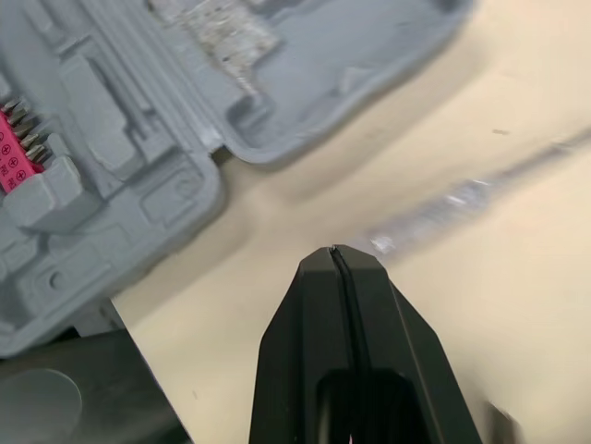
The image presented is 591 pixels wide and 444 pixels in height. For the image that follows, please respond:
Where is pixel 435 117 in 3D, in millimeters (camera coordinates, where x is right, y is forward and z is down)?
(59, 155, -45)

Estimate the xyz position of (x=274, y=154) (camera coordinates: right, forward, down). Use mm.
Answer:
(-10, 149, -28)

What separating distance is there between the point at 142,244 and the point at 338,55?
0.118 metres

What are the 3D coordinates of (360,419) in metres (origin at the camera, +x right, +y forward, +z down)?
(0.011, 0.061, 0.034)

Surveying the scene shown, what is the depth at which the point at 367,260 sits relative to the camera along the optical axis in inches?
3.23

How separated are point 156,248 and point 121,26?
110 mm

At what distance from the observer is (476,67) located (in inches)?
6.15

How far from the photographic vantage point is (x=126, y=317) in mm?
159

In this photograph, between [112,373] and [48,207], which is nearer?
[48,207]

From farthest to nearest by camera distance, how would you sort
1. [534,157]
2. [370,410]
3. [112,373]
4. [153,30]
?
1. [112,373]
2. [153,30]
3. [534,157]
4. [370,410]

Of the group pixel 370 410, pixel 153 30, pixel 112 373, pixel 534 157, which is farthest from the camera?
pixel 112 373

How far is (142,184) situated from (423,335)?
137mm

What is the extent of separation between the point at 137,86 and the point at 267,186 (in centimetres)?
7.6

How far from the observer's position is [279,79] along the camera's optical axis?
0.536 feet

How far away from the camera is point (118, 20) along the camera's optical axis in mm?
172

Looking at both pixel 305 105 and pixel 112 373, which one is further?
pixel 112 373

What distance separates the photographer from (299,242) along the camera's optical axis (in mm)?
154

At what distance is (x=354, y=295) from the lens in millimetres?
70

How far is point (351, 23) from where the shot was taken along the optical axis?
164 mm

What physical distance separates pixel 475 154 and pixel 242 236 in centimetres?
10.4

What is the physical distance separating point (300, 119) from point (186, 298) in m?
0.092

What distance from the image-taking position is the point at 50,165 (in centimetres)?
16.7

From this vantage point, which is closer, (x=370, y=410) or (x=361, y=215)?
(x=370, y=410)
